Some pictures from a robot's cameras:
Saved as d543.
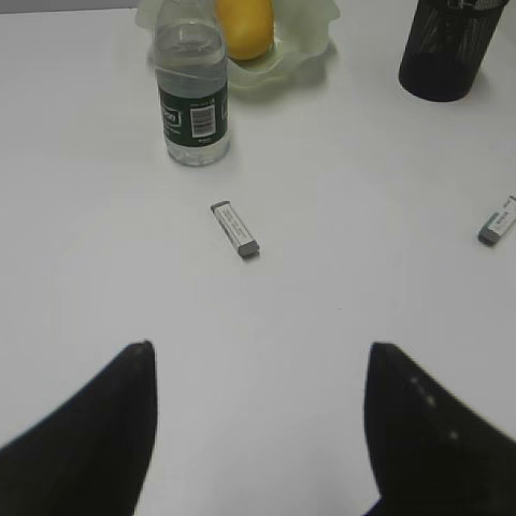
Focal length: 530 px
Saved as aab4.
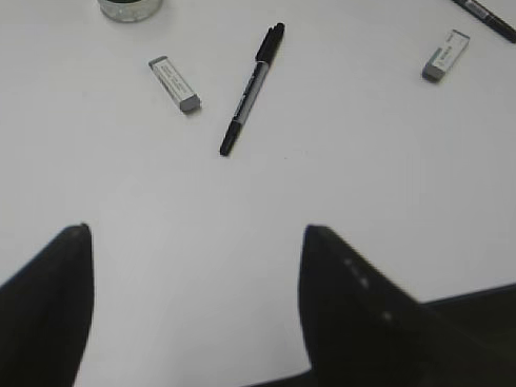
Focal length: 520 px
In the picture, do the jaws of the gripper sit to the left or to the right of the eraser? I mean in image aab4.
Right
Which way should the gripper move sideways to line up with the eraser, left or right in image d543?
Right
